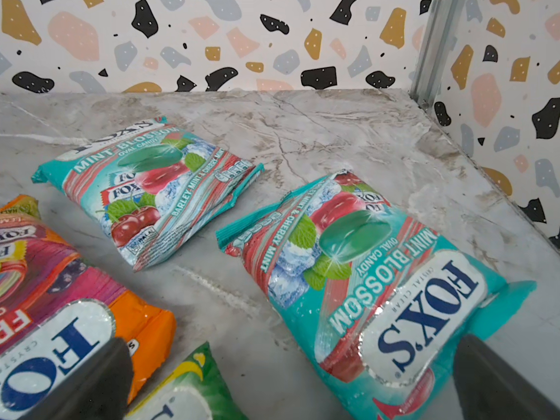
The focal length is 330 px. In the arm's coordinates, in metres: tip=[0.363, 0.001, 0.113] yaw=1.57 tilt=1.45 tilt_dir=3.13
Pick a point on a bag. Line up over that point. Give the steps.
Bag: at (378, 294)
Where the gripper would land: below the image
Error right in the image ≈ 0.053 m
Error up in the image ≈ 0.065 m
Image right, in the arm's axes = (cos(yaw), sin(yaw)) = (cos(1.57), sin(1.57)) = (0.001, 1.000)
Image up, in the arm's axes = (-sin(yaw), cos(yaw)) = (-1.000, 0.001)
Move = error right * image right + error up * image up = 0.053 * (0.001, 1.000) + 0.065 * (-1.000, 0.001) = (-0.065, 0.053) m
Target = tip + move = (0.363, 0.001) + (-0.065, 0.053) = (0.298, 0.054) m
Distance to move = sqrt((-0.065)^2 + 0.053^2) = 0.084 m
Already lined up (within 0.02 m)? 0.084 >= 0.02, so no
